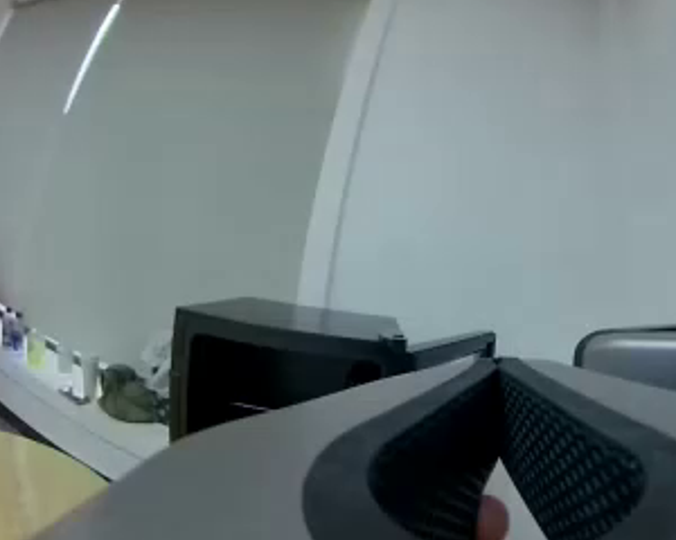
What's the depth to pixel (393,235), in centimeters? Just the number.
111.5
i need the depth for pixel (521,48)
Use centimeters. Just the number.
98.8
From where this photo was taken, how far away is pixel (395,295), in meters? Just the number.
1.111
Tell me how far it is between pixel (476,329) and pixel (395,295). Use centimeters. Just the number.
28.1
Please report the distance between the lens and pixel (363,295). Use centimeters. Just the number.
114.0
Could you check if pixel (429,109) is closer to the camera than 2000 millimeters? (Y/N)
Y
